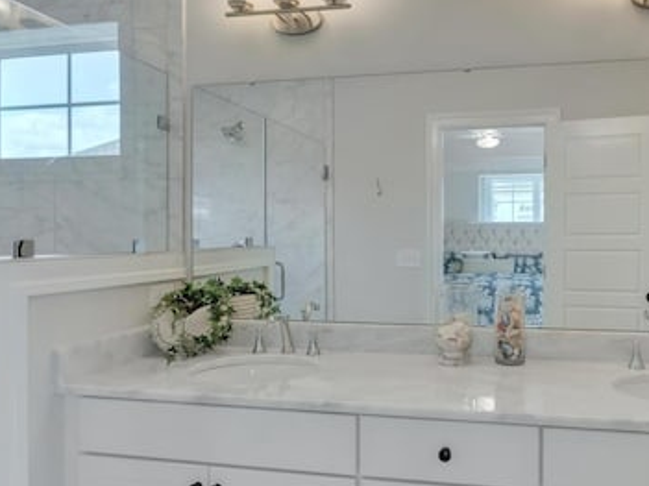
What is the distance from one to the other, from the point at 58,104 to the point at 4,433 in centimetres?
132

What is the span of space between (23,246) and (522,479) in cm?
158

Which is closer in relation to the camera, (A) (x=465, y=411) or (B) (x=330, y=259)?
(A) (x=465, y=411)

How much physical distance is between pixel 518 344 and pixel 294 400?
75 cm

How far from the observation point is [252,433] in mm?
1616

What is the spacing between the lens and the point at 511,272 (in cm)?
190

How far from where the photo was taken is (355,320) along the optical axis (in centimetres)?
215

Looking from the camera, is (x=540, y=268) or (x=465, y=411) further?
(x=540, y=268)

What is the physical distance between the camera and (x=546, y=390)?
1494 mm

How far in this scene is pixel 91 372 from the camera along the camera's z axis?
1943 millimetres

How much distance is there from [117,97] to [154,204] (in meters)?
0.44

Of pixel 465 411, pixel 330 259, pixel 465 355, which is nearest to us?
pixel 465 411

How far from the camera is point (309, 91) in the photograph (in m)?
2.24

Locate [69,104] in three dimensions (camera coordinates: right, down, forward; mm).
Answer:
(-983, -549, 2492)

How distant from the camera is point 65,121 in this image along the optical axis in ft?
8.18

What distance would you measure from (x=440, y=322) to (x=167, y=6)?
1667mm

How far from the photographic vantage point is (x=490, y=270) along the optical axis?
6.35 feet

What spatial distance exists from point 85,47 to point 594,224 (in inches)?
82.2

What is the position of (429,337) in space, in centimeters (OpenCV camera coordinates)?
(39, 34, 203)

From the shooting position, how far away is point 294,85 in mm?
2259

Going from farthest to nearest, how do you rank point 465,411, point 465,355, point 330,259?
point 330,259
point 465,355
point 465,411

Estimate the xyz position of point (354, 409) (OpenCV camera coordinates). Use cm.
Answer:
(8, 43, 149)
